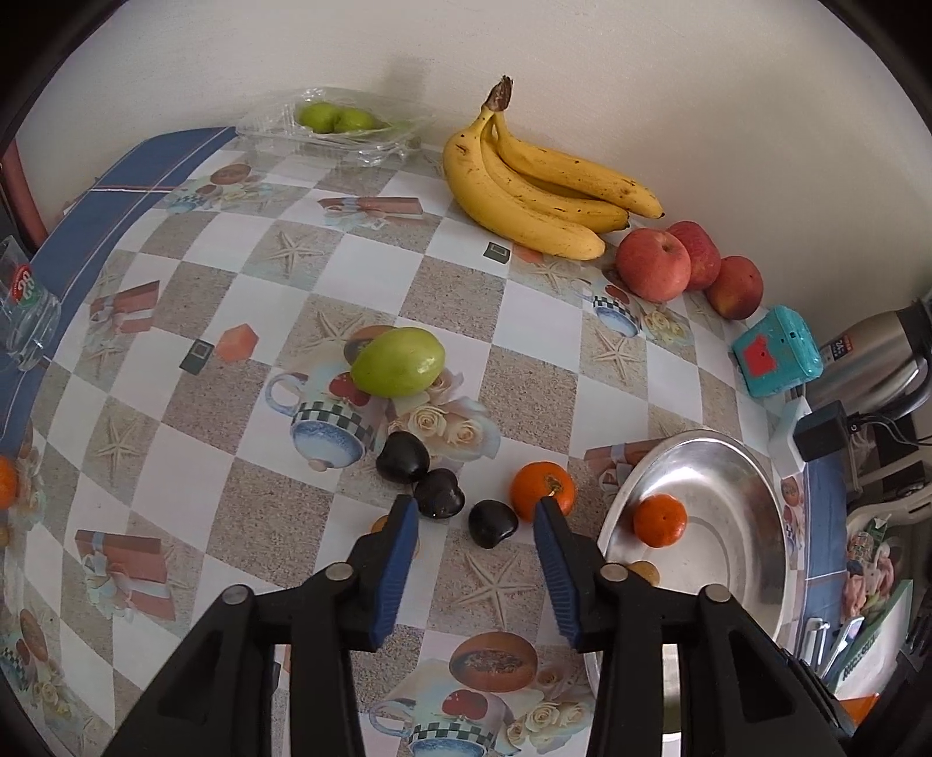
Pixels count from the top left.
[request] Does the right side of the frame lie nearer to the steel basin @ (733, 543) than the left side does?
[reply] yes
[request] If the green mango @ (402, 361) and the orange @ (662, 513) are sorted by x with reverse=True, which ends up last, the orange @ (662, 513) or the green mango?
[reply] the green mango
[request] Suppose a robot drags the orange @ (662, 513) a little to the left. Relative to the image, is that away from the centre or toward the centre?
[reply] toward the centre
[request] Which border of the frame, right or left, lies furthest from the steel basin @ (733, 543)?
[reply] left
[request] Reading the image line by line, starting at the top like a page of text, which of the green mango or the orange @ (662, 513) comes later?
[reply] the orange
